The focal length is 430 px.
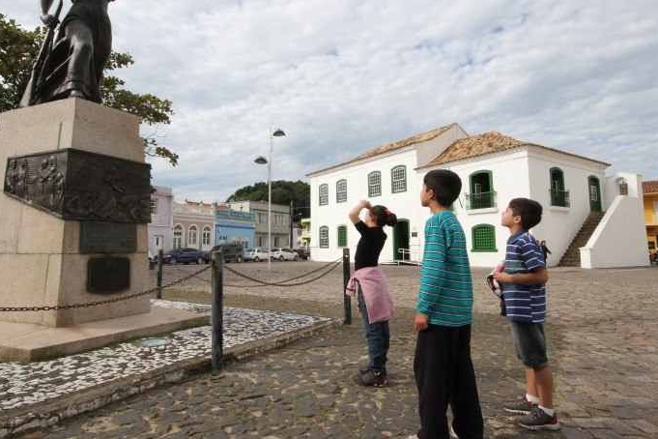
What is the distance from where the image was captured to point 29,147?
504 cm

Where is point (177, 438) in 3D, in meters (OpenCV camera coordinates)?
(-0.92, 1.32, 2.63)

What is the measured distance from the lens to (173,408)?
3081 millimetres

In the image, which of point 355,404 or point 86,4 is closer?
point 355,404

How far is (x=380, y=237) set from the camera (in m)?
3.91

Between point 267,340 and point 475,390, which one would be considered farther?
point 267,340

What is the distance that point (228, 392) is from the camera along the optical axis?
11.2ft

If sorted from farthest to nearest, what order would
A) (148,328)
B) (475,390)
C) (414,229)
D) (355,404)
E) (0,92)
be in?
1. (414,229)
2. (0,92)
3. (148,328)
4. (355,404)
5. (475,390)

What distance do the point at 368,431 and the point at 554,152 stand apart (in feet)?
69.3

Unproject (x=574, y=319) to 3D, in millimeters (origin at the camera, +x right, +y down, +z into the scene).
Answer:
(3834, 1551, 6974)

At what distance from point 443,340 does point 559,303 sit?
24.7 ft

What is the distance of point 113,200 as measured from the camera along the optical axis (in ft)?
16.6

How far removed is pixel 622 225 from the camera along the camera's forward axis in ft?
70.4

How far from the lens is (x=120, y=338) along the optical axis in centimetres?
455

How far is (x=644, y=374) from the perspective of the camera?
4051mm

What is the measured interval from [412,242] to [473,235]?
12.0ft

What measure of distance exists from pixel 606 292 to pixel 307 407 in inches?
390

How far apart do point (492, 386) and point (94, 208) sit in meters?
4.46

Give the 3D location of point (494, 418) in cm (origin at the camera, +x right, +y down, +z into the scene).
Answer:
(111, 133, 301)

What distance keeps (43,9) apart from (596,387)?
7.39m

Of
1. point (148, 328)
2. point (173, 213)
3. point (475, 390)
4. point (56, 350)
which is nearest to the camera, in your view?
point (475, 390)

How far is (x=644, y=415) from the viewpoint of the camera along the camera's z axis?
3.09m

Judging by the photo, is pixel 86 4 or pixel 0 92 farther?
pixel 0 92
